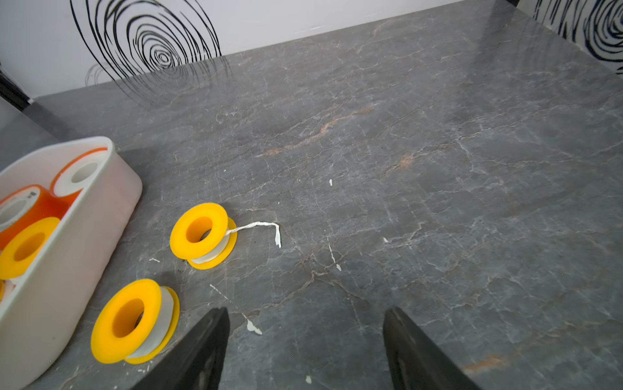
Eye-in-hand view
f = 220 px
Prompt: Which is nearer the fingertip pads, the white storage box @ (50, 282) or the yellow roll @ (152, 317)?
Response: The yellow roll.

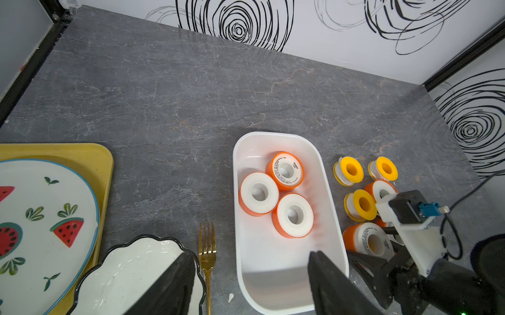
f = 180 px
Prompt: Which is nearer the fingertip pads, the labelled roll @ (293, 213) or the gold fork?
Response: The gold fork.

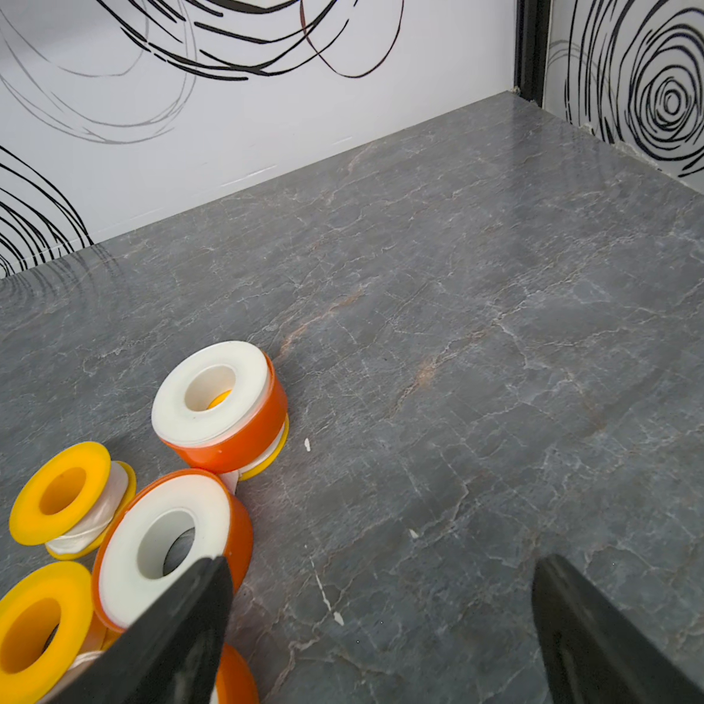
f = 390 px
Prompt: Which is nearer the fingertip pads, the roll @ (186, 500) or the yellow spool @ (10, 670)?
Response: The roll.

